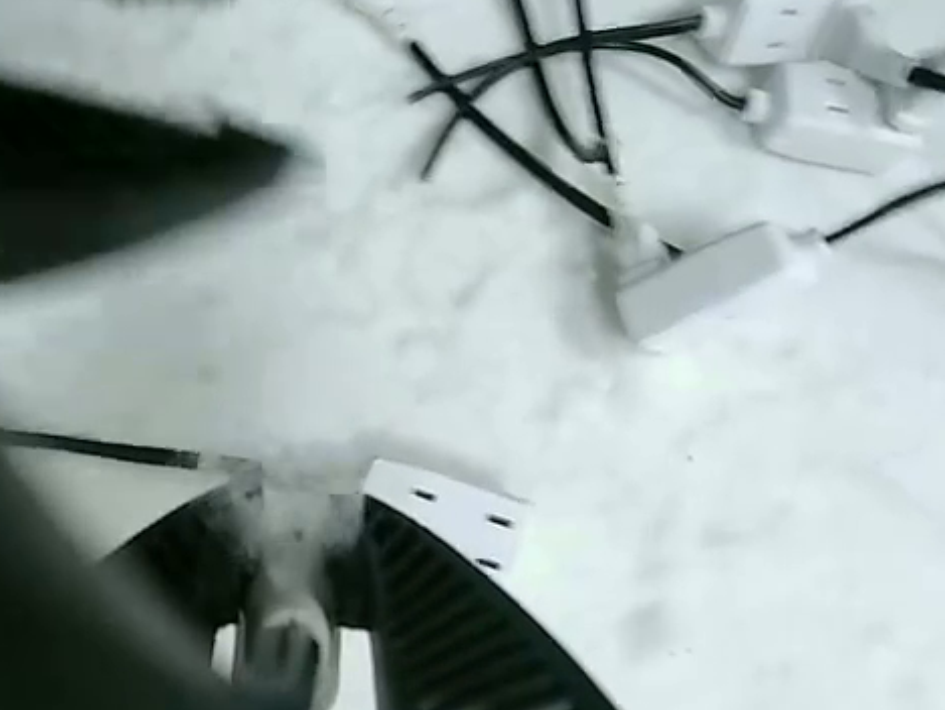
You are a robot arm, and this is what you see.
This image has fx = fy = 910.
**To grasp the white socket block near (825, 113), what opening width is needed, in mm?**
about 31 millimeters

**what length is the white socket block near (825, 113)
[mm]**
about 49 millimeters

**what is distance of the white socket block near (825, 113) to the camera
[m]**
about 0.307 meters

